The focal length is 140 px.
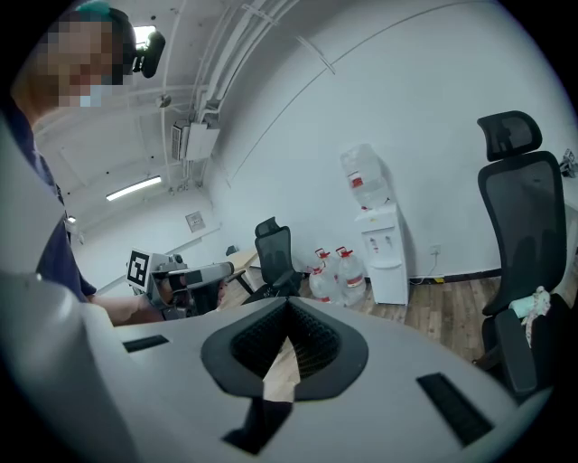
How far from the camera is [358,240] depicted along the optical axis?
132.5cm

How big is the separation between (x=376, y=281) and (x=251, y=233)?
2404 mm

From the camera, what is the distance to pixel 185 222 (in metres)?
3.483

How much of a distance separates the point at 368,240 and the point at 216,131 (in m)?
2.753

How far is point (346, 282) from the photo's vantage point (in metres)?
1.283

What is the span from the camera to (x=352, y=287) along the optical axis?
4.123ft

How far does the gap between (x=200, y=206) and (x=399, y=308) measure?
4.952 m

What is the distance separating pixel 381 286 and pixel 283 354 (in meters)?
1.050

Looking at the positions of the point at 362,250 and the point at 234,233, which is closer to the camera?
the point at 362,250

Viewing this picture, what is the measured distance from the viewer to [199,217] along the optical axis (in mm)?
3773

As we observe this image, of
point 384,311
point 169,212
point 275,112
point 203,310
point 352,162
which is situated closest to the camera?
point 203,310

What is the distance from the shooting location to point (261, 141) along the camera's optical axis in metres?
1.645

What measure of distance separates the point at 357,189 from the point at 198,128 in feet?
7.875

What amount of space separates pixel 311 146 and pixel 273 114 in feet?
2.267

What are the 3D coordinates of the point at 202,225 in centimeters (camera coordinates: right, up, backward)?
(-266.7, 14.8, -382.9)

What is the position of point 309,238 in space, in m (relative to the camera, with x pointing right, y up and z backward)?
(0.276, -0.105, -1.784)

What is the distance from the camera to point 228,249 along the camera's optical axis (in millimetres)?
3818

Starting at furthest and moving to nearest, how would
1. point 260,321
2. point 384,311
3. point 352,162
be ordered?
point 384,311, point 352,162, point 260,321

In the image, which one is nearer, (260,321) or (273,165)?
(260,321)

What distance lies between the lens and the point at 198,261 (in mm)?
3621

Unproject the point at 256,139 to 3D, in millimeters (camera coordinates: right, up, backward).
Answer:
(-459, 1282, -1691)

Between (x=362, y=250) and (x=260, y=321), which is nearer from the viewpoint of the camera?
(x=260, y=321)

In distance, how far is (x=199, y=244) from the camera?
370.6 centimetres
